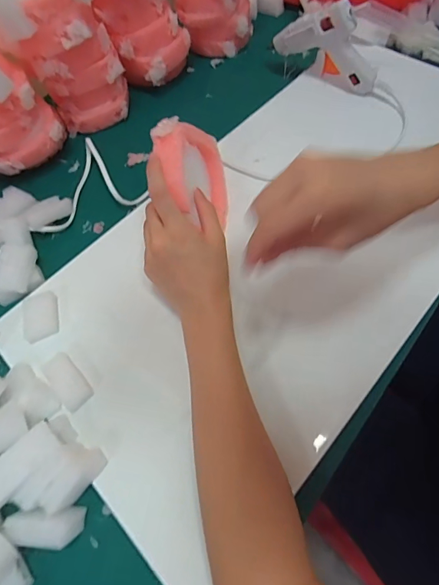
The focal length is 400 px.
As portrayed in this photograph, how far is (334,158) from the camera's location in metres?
0.241

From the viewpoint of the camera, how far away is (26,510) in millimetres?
329

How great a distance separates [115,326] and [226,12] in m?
0.451

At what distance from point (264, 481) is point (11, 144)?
0.425 m

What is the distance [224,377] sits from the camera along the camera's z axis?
32.4cm

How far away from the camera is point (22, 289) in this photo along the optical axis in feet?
1.355

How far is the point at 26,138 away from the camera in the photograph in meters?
0.457

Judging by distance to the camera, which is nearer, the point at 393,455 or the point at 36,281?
the point at 36,281

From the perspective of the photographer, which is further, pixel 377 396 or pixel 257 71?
pixel 257 71

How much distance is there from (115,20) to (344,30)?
0.921ft

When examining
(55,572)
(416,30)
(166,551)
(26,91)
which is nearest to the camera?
(166,551)

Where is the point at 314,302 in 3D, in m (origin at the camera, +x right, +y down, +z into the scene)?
(0.090, 0.007, 0.379)

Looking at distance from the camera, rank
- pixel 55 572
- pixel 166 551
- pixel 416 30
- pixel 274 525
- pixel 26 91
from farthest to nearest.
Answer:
pixel 416 30
pixel 26 91
pixel 55 572
pixel 166 551
pixel 274 525

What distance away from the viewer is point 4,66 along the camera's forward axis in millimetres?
436

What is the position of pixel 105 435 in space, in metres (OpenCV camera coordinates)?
(-0.090, 0.111, 0.357)

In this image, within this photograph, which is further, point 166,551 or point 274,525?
point 166,551

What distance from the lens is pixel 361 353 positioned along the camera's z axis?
356 mm

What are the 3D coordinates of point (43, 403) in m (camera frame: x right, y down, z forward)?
(-0.142, 0.086, 0.360)

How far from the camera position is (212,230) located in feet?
1.152

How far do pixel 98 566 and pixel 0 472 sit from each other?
4.24 inches

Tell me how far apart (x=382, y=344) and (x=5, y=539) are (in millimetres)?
317

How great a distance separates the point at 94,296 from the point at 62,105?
27.6 centimetres

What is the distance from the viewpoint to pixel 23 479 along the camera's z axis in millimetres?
329
